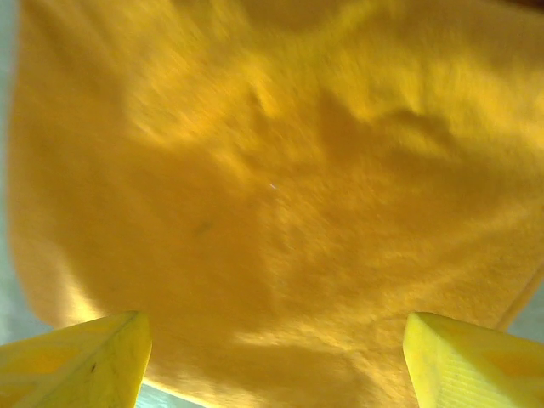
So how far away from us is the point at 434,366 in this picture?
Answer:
77 millimetres
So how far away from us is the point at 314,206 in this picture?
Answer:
138 millimetres
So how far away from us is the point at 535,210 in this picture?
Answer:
120 millimetres
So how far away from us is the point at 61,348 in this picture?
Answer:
70 millimetres
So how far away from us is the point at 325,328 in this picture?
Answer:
153 millimetres
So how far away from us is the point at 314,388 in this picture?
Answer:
168 millimetres
